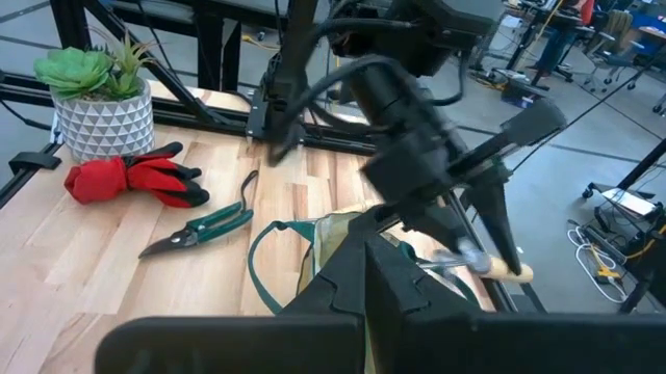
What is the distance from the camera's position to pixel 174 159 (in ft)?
2.01

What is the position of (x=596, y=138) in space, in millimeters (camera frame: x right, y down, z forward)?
(2951, -555, 3688)

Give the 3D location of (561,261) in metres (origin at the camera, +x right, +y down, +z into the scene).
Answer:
(1.395, 0.438, 2.012)

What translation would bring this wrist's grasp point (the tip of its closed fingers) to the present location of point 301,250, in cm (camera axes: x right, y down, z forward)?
(-5.5, 7.8, 41.4)

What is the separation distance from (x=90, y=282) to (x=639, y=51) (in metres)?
7.06

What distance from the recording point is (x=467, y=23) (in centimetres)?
21.9

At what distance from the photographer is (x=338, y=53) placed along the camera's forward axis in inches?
12.79

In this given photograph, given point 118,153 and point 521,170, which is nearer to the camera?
point 118,153

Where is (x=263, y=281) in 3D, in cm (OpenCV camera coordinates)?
(-9.2, 12.8, 46.7)

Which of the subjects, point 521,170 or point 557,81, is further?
point 557,81

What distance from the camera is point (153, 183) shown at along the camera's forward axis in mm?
497

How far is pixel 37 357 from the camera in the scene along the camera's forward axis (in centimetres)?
34.0

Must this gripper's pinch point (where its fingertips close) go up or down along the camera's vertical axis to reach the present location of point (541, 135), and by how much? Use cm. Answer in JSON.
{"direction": "up", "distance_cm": 5.3}

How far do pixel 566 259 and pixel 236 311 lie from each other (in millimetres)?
2268

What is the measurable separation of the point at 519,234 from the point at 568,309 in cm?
51.5

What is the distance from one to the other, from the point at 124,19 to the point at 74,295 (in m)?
0.91

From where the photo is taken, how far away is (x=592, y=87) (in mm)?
5029

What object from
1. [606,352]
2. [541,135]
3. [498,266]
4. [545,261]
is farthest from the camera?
[545,261]

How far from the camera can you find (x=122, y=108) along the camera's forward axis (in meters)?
0.50

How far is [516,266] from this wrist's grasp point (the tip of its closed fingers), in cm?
20.1

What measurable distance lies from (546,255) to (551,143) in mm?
1788

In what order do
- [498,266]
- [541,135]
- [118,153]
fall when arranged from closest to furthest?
[541,135]
[498,266]
[118,153]

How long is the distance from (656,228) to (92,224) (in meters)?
2.76

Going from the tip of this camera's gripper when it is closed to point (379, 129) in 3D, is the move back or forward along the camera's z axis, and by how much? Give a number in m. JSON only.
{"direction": "forward", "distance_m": 0.167}

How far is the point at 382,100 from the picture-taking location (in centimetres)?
27.8

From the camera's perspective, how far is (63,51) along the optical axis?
1.601 ft

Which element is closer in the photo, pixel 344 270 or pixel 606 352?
pixel 606 352
